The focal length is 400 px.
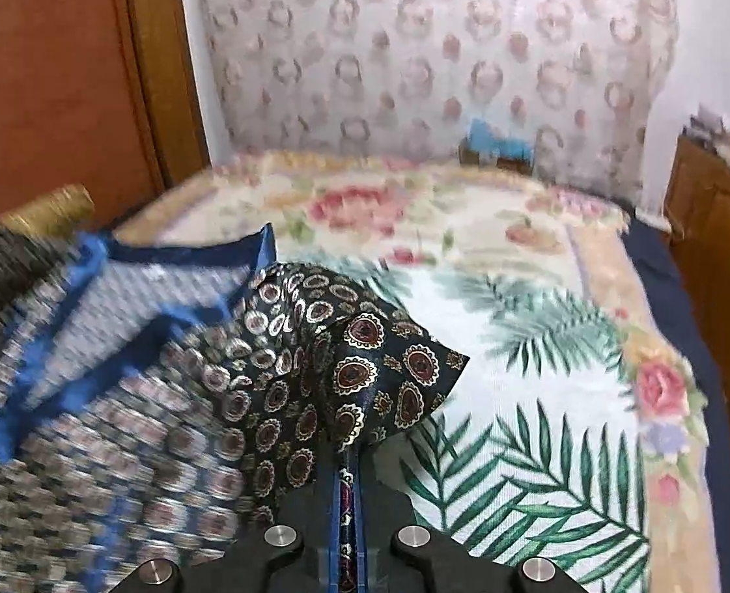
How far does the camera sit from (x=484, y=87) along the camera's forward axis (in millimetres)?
1564

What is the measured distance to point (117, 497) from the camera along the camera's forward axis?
12.5cm

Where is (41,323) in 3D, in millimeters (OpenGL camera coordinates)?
(-236, -10, -227)

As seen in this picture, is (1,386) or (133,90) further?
(133,90)

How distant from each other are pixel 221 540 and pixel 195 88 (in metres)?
2.103

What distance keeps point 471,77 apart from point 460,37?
0.196 metres

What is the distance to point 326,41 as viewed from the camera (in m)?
1.636

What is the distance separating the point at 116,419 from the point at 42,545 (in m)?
0.072

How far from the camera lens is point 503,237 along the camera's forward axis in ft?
2.782

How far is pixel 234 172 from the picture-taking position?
1.187 meters

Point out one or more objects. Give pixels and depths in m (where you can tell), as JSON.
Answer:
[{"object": "wooden wardrobe", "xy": [22, 75]}, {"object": "floral blanket", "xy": [530, 329], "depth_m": 0.200}]

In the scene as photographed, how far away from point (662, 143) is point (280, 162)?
5.350 feet

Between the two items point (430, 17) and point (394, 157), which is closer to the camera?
point (430, 17)

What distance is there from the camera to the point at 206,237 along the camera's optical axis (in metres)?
0.845

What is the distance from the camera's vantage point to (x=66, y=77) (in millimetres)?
734

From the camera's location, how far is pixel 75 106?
2.610 feet

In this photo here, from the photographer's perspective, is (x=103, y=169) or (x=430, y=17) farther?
(x=430, y=17)

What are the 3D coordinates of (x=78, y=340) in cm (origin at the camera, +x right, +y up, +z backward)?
(-18.1, -2.2, -20.9)
